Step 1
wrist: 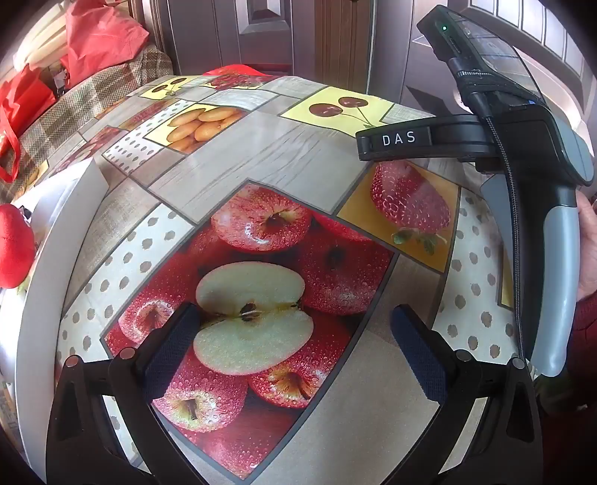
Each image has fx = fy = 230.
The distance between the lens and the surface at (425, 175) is 18 cm.
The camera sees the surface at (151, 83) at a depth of 40 cm.
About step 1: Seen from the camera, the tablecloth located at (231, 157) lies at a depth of 19 cm.
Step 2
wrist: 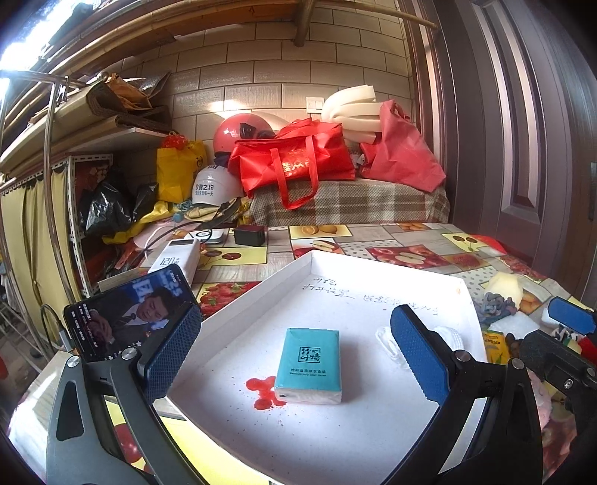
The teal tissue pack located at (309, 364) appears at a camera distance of 16 cm.
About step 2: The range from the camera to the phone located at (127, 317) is 18 cm.
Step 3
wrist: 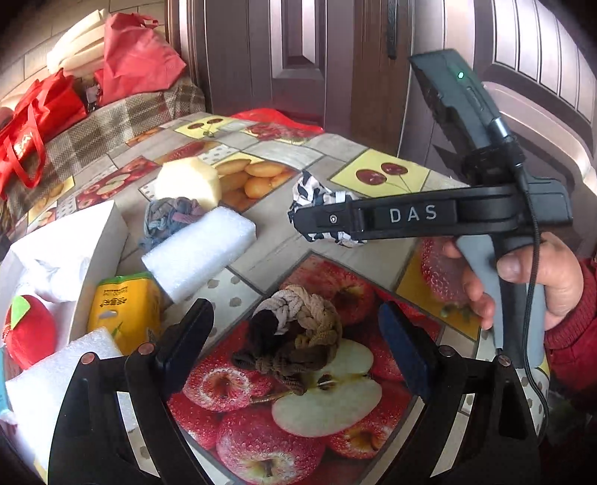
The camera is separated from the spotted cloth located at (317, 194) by 16 cm.
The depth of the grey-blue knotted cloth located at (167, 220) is 18 cm.
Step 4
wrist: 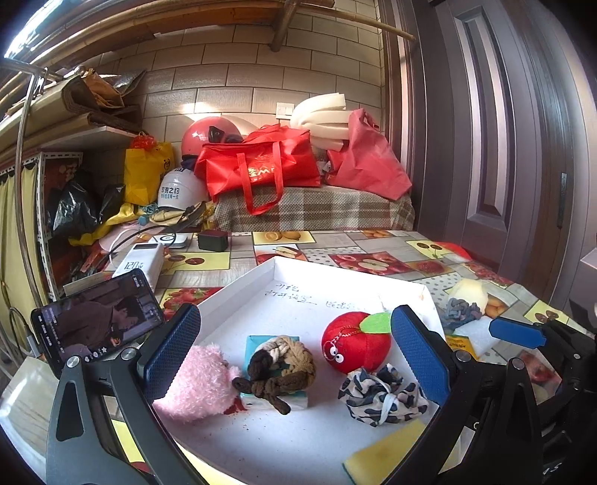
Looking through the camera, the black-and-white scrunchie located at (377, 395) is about 13 cm away.
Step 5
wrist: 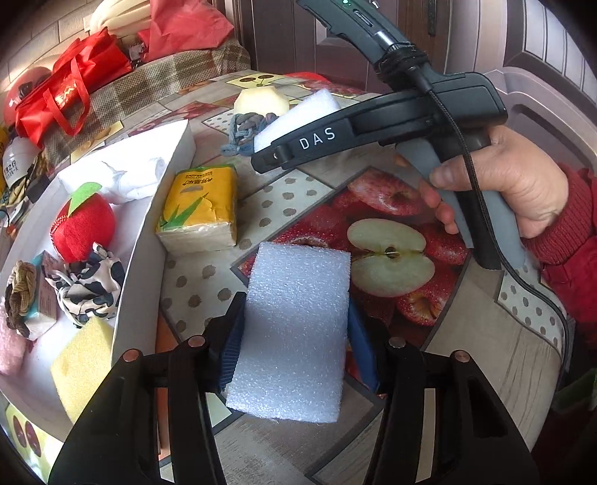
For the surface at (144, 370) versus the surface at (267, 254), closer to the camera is the surface at (144, 370).
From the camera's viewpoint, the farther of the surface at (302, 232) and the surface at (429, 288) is the surface at (302, 232).
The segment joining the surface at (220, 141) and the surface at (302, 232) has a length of 18 cm.
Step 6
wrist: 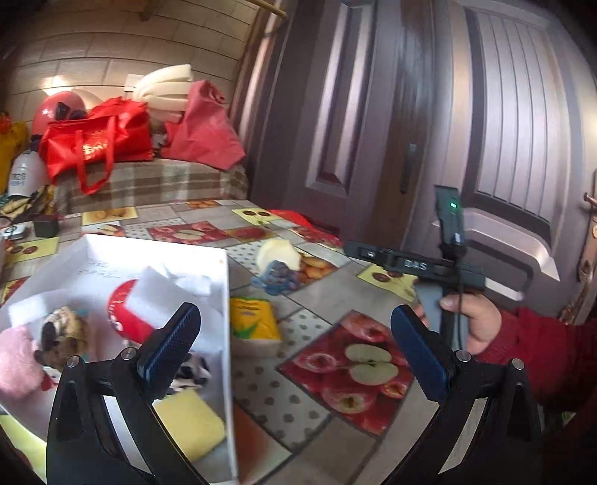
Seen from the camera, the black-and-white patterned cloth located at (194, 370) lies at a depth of 14 cm.
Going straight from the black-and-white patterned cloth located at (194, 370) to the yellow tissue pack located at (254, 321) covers 8 cm.
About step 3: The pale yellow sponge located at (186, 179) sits 18 cm from the camera.
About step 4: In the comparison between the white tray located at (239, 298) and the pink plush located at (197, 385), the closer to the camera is the pink plush.
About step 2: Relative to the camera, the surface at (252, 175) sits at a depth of 71 cm.
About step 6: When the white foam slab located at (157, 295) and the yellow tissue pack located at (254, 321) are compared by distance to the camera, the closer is the white foam slab.
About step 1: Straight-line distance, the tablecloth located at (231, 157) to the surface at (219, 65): 76 cm.
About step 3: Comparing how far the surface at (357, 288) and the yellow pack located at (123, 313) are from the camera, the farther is the surface at (357, 288).
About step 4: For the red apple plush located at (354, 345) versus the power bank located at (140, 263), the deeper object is the power bank.
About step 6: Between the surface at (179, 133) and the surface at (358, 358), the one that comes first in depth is the surface at (358, 358).
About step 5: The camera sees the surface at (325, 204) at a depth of 18 cm.
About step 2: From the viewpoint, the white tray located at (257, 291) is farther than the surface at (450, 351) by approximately 20 cm.
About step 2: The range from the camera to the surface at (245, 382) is 17 cm.
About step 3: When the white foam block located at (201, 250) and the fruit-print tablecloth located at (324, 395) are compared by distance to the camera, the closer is the fruit-print tablecloth.
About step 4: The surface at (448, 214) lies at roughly 87 cm from the camera.
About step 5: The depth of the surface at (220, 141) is 25 cm.
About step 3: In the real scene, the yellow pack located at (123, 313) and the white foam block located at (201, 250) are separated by 8 cm, point to point.
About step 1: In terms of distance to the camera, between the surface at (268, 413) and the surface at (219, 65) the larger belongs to the surface at (219, 65).
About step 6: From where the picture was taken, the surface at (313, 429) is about 14 cm away.
